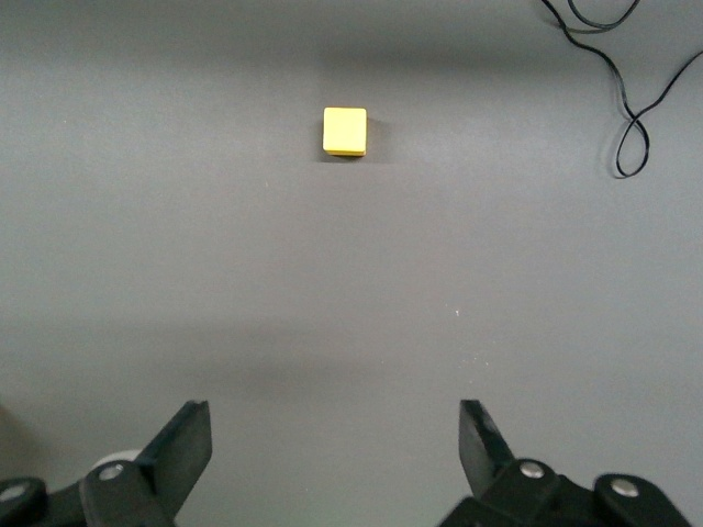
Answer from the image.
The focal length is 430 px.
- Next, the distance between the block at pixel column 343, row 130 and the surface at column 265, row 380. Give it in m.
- 0.359 m
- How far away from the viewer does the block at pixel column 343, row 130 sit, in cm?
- 50.4 cm
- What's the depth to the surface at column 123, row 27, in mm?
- 545 mm
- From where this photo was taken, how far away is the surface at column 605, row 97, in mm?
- 529 mm
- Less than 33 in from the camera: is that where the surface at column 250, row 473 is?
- yes
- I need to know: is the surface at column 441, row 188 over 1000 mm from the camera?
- no
